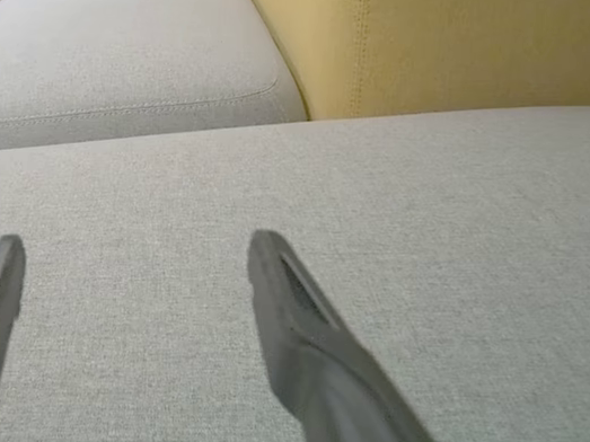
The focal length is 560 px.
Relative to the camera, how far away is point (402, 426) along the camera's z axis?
0.075 meters

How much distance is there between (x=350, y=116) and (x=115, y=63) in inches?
11.55

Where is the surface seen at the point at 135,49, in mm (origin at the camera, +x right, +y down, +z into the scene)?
(-202, -226, 697)

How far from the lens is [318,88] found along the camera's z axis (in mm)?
686

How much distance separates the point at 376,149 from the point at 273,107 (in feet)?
0.863

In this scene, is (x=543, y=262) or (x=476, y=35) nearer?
(x=543, y=262)

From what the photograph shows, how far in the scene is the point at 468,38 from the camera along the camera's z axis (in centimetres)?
58.6

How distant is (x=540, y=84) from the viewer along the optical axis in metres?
0.628

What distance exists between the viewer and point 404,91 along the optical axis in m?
0.612

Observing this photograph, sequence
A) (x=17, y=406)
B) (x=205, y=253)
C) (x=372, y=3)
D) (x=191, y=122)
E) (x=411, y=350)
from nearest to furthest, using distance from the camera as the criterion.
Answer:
1. (x=17, y=406)
2. (x=411, y=350)
3. (x=205, y=253)
4. (x=372, y=3)
5. (x=191, y=122)

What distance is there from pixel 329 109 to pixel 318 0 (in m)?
0.121

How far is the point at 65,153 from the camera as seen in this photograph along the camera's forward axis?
44.3 centimetres

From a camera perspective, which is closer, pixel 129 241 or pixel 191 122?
pixel 129 241

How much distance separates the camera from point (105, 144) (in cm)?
46.6

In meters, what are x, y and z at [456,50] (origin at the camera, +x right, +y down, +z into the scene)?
(0.148, -0.164, 0.591)

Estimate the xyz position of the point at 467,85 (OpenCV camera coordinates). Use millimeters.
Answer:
(163, -135, 612)

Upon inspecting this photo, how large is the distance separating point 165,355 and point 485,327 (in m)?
0.146

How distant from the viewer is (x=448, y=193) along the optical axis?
1.253 ft

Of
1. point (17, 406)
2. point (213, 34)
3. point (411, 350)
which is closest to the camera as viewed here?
point (17, 406)

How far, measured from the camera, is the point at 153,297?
0.283 metres

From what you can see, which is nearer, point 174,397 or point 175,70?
point 174,397

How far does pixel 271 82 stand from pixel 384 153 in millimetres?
297

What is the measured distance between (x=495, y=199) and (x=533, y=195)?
0.072 ft
